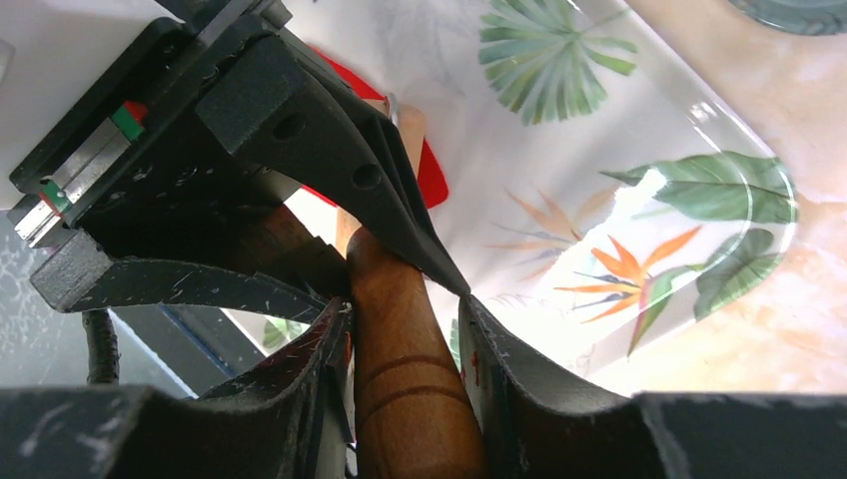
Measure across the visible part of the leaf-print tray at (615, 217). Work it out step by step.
Actual size ≈ 12.3 cm
Edges: (449, 193), (664, 44)
Size in the image = √((664 - 449)² + (193 - 44)²) = 262 px
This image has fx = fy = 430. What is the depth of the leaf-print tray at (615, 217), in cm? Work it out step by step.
Depth = focal length × actual size / size in the image = 430 × 12.3 / 262 = 20.2 cm
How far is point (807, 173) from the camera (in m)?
0.187
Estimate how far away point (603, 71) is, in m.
0.199
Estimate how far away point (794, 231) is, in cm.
19.5
